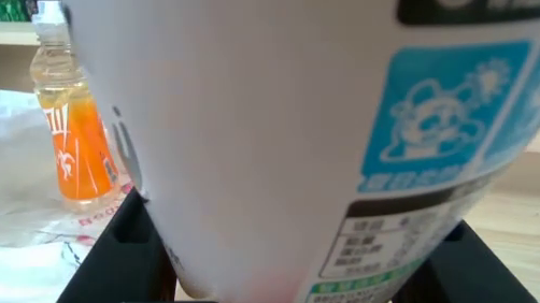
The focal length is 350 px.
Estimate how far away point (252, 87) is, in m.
0.04
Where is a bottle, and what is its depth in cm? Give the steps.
Position in the image: (85, 166)
Edge pixels: (43, 2), (95, 208)
Apparent size = √((95 - 43)² + (208 - 2)²) = 212 px
Physical size ≈ 23.0 cm
Distance = focal length × physical size / apparent size = 350 × 23.0 / 212 = 38.0 cm
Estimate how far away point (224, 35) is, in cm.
3.9
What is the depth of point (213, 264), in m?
0.07
